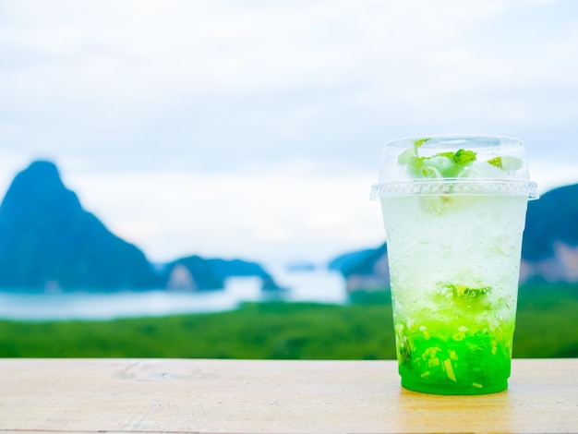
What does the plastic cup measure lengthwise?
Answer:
154 mm
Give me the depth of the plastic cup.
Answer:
594 mm
